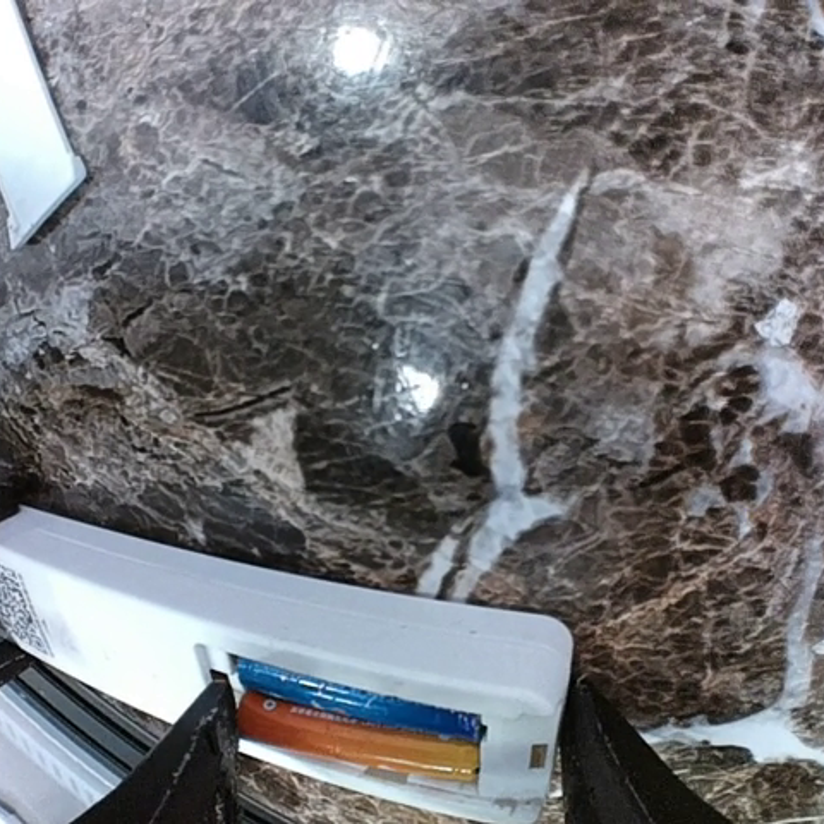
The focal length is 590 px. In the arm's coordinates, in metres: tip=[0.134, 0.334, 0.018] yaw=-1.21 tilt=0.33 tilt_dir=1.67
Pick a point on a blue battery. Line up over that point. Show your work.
Blue battery: pixel (373, 708)
Where the gripper would land: (399, 711)
Offset right in the picture ≈ -0.001 m
Offset up in the picture ≈ 0.009 m
Picture right, in the arm's axes = (cos(yaw), sin(yaw)) = (cos(-1.21), sin(-1.21)) = (0.353, -0.936)
Picture up, in the arm's axes = (-sin(yaw), cos(yaw)) = (0.936, 0.353)
Move = offset right × picture right + offset up × picture up = -0.001 × (0.353, -0.936) + 0.009 × (0.936, 0.353) = (0.008, 0.004) m
New position = tip + move = (0.134, 0.334) + (0.008, 0.004) = (0.142, 0.338) m
Distance to move = √(0.008² + 0.004²) = 0.009 m
Lined up to begin with (within 0.02 m)? 0.009 < 0.02, so yes
